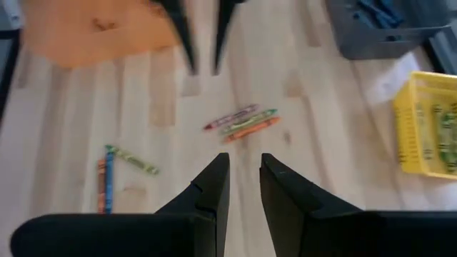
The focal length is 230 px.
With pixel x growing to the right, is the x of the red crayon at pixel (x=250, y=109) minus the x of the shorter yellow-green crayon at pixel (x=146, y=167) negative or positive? Positive.
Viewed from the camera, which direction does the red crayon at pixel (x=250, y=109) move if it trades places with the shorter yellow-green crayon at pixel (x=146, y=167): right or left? Left.
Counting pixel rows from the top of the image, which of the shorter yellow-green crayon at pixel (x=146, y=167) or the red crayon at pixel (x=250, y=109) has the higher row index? The shorter yellow-green crayon.
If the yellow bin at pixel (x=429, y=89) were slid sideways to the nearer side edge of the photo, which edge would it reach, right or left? Right.
